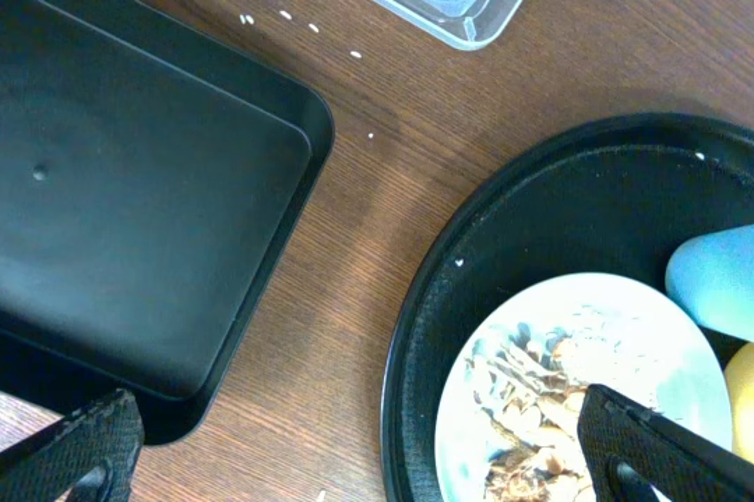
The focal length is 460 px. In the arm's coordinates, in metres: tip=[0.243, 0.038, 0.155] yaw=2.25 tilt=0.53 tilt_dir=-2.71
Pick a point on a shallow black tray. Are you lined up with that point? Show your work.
Shallow black tray: pixel (85, 181)
Spot straight below the gripper: (319, 326)
Error right in the picture ≈ -0.128 m
Error up in the picture ≈ 0.077 m
Picture right, in the arm's axes = (cos(yaw), sin(yaw)) = (cos(2.25), sin(2.25)) = (-0.628, 0.778)
Picture up, in the arm's axes = (-sin(yaw), cos(yaw)) = (-0.778, -0.628)
Move = error right × picture right + error up × picture up = -0.128 × (-0.628, 0.778) + 0.077 × (-0.778, -0.628) = (0.020, -0.148) m
Goal = tip + move = (0.243, 0.038) + (0.020, -0.148) = (0.263, -0.110) m
Length of the move = √(0.020² + (-0.148)²) = 0.149 m
Lined up (within 0.02 m)? 0.149 ≥ 0.02, so no
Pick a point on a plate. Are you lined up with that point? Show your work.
Plate: pixel (642, 335)
Spot straight below the gripper: (319, 326)
Error right in the picture ≈ 0.200 m
Error up in the picture ≈ -0.005 m
Picture right, in the arm's axes = (cos(yaw), sin(yaw)) = (cos(2.25), sin(2.25)) = (-0.628, 0.778)
Picture up, in the arm's axes = (-sin(yaw), cos(yaw)) = (-0.778, -0.628)
Move = error right × picture right + error up × picture up = 0.200 × (-0.628, 0.778) + (-0.005) × (-0.778, -0.628) = (-0.122, 0.159) m
Goal = tip + move = (0.243, 0.038) + (-0.122, 0.159) = (0.121, 0.197) m
Length of the move = √((-0.122)² + 0.159²) = 0.200 m
Lined up (within 0.02 m)? 0.200 ≥ 0.02, so no
